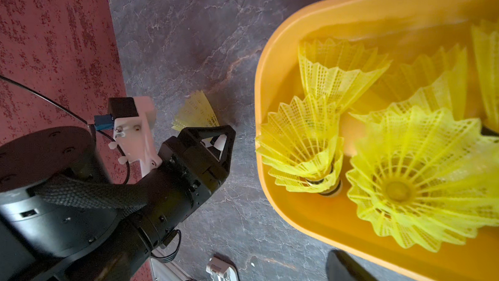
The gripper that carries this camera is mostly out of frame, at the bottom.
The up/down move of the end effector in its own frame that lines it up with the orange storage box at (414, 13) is 99 millimeters up.
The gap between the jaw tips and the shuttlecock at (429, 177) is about 133 millimeters.
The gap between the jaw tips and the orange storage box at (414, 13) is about 180 millimeters.
